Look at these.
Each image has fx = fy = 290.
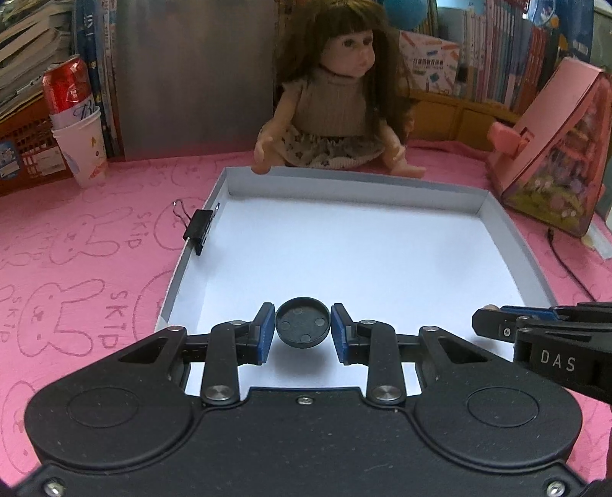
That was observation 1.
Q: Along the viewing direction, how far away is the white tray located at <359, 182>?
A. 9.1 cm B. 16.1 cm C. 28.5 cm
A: C
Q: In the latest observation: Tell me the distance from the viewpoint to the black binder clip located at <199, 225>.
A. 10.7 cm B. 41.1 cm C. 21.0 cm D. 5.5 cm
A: C
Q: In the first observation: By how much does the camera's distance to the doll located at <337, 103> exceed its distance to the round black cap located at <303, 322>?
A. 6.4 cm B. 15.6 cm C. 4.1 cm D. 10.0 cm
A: B
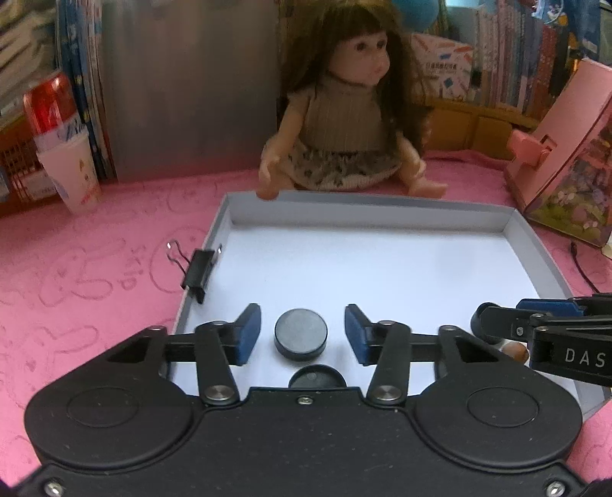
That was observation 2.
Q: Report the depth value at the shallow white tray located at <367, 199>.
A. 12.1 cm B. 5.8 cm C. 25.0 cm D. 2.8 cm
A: C
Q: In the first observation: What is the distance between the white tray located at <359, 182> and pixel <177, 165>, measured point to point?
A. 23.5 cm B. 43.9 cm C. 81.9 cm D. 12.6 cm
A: A
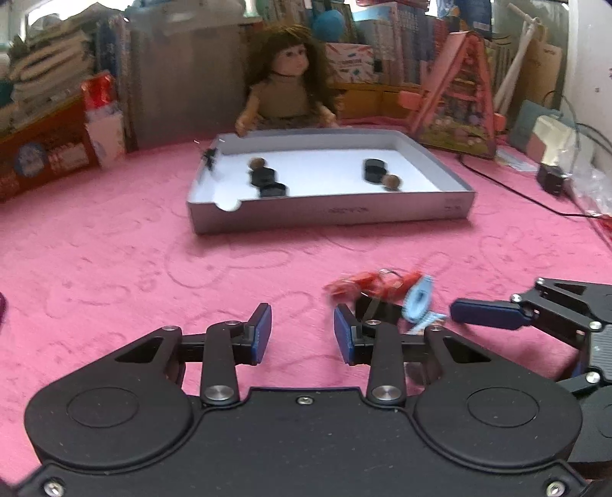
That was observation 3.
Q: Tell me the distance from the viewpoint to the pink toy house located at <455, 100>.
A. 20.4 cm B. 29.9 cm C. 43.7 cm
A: C
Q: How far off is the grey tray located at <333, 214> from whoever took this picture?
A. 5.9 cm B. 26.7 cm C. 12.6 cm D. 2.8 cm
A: B
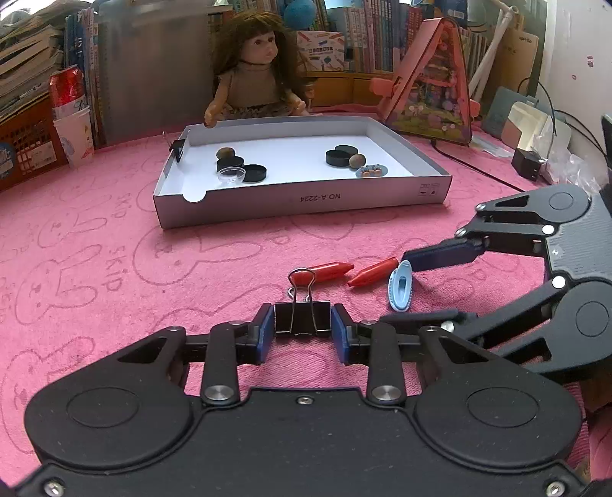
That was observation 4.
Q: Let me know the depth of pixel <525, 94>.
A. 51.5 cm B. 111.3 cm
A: A
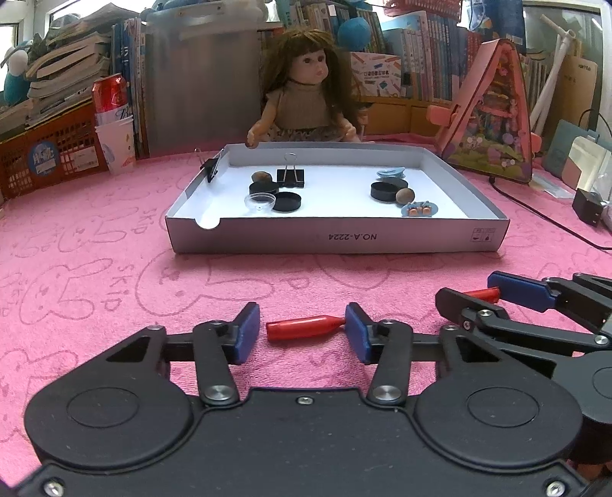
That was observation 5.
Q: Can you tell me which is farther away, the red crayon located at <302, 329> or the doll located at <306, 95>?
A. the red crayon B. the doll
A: B
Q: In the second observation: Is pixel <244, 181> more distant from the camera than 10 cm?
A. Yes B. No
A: A
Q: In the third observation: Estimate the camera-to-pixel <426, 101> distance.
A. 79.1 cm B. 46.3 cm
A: B
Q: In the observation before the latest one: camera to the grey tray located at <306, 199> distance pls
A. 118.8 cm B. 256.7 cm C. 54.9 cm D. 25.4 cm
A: D
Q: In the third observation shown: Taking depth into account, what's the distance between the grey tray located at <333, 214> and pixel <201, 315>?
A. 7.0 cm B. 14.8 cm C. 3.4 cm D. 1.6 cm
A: B
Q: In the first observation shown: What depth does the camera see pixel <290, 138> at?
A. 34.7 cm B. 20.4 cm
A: A
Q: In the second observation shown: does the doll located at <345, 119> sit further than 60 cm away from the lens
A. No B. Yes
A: A
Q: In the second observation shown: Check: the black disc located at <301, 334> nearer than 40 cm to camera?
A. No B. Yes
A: B
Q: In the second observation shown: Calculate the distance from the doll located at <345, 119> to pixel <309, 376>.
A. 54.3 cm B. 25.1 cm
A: B
